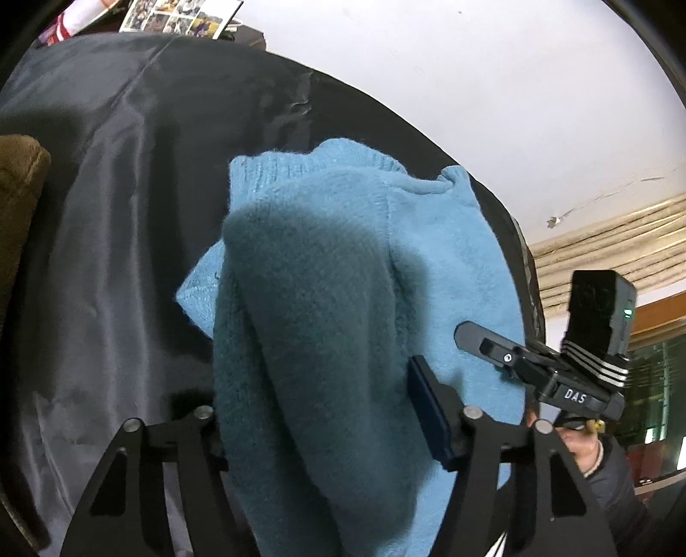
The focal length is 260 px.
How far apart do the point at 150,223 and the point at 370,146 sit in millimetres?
232

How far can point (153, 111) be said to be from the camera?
12.8 cm

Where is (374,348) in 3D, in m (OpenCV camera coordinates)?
(0.015, 0.022, 0.101)

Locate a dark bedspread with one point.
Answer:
(107,214)

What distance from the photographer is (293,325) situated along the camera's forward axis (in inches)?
3.19

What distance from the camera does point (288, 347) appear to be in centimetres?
8.0

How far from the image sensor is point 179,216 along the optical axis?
135 millimetres

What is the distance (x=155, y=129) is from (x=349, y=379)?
7.97 inches

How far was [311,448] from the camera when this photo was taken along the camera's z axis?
0.076 m

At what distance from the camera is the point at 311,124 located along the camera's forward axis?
8.47 inches

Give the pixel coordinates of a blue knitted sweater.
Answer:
(343, 257)

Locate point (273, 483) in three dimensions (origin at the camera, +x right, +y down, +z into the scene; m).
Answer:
(-0.021, 0.065, 0.070)

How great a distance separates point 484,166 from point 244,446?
1078mm

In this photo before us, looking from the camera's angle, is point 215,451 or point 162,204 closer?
point 215,451

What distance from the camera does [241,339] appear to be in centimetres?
8.0

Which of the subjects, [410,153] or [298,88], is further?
[410,153]

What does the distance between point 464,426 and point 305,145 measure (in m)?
0.229

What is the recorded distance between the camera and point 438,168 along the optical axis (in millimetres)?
351

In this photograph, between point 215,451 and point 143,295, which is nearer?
point 215,451
